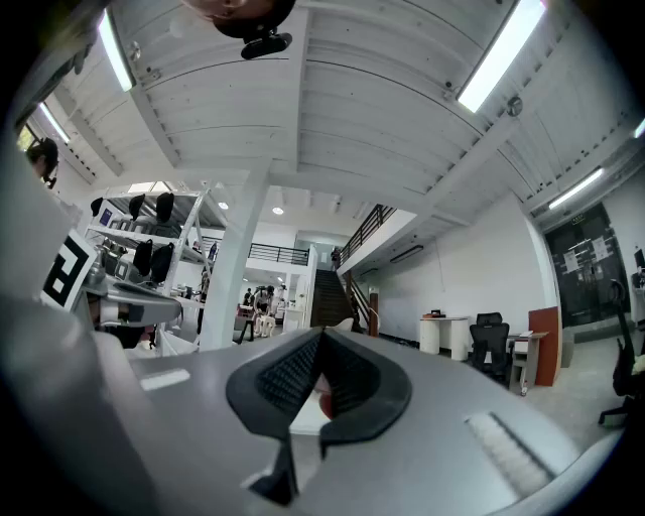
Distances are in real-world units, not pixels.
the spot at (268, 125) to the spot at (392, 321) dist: 5.4m
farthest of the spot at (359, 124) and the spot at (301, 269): the spot at (301, 269)
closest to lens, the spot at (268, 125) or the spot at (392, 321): the spot at (268, 125)
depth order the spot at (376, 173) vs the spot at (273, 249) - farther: the spot at (273, 249)
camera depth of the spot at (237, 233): 1.3m
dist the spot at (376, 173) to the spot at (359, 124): 0.7m
